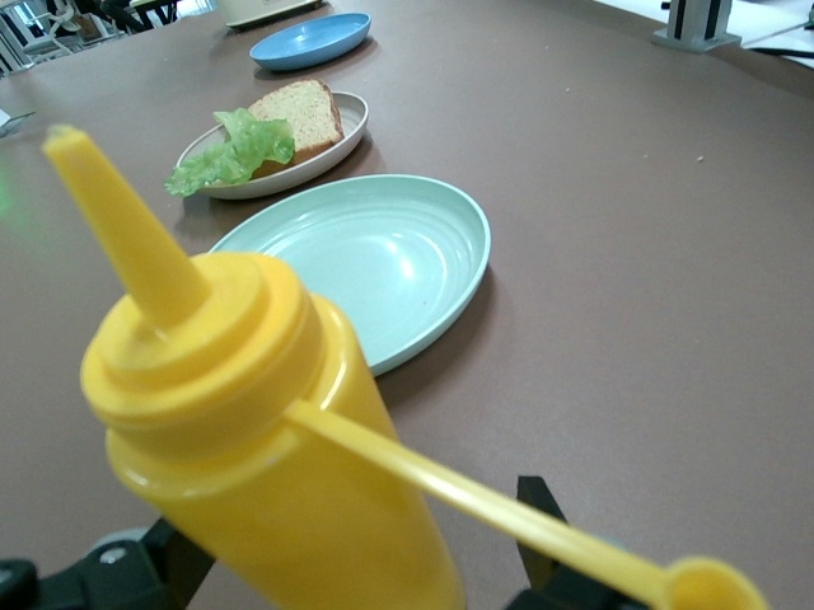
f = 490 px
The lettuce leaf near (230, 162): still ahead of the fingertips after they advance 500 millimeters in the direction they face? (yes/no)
No
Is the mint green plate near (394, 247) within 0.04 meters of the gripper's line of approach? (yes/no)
No
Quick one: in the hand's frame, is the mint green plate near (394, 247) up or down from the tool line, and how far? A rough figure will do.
The gripper should go 0.08 meters up.
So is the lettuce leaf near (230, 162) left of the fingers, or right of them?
Confirmed: left.
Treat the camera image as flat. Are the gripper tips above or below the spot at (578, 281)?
In the camera image, the gripper tips are below the spot at (578, 281).
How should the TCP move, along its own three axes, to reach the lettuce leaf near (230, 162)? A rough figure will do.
Move the gripper 0.14 meters left, 0.15 meters up and 0.29 meters forward.
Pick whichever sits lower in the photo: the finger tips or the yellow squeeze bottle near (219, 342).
In the photo, the finger tips appear lower than the yellow squeeze bottle near (219, 342).
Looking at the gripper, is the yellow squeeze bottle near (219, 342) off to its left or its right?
That's left.
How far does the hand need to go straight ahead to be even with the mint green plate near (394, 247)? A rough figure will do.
The mint green plate near (394, 247): 0.18 meters.
